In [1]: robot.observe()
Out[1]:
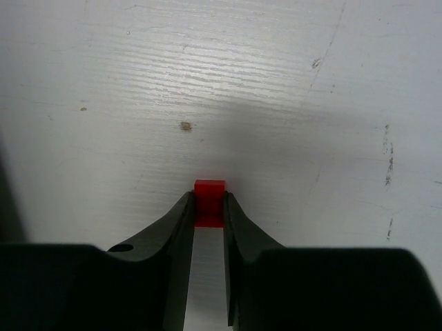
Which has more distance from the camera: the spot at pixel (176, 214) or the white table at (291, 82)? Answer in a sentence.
Depth comparison of the white table at (291, 82) and the spot at pixel (176, 214): the farther is the white table at (291, 82).
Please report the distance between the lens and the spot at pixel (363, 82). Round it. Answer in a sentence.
Relative to the camera, the spot at pixel (363, 82) sits at a depth of 14 cm.
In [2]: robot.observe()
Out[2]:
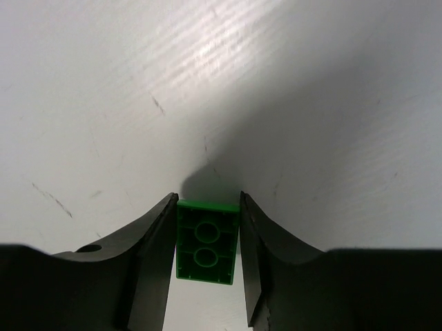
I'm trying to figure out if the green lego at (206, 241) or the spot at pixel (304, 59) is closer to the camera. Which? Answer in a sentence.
For the green lego at (206, 241) versus the spot at pixel (304, 59), closer to the camera is the spot at pixel (304, 59).
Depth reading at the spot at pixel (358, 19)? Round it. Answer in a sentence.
The spot at pixel (358, 19) has a depth from the camera of 10 cm.
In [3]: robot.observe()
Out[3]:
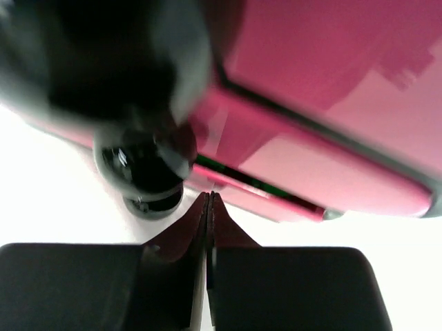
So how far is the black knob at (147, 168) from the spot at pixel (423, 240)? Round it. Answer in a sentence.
Going straight from the black knob at (147, 168) to the spot at pixel (423, 240) covers 21 cm.
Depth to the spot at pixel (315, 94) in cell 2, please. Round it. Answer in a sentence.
The camera sees the spot at pixel (315, 94) in cell 2 at a depth of 12 cm.
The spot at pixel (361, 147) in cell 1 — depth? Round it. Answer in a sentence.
The z-distance from the camera to the spot at pixel (361, 147) in cell 1 is 14 cm.
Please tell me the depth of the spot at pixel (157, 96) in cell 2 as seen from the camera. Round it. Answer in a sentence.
The photo places the spot at pixel (157, 96) in cell 2 at a depth of 13 cm.
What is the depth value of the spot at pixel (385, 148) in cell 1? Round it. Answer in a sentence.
The depth of the spot at pixel (385, 148) in cell 1 is 14 cm.
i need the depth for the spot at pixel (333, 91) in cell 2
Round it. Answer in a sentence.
The spot at pixel (333, 91) in cell 2 lies at roughly 12 cm from the camera.
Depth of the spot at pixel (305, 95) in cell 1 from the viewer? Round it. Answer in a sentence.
From the lens, the spot at pixel (305, 95) in cell 1 is about 14 cm away.
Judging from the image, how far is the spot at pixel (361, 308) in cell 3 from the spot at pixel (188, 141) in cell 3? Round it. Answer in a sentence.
The distance of the spot at pixel (361, 308) in cell 3 from the spot at pixel (188, 141) in cell 3 is about 6 cm.
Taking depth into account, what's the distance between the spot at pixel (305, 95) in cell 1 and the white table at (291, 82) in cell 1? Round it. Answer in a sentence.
The real-world distance between the spot at pixel (305, 95) in cell 1 and the white table at (291, 82) in cell 1 is approximately 1 cm.
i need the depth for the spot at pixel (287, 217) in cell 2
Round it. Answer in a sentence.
Judging by eye, the spot at pixel (287, 217) in cell 2 is 15 cm from the camera.
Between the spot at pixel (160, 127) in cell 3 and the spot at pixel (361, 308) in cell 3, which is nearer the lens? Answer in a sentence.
Out of the spot at pixel (361, 308) in cell 3 and the spot at pixel (160, 127) in cell 3, closest to the camera is the spot at pixel (361, 308) in cell 3.
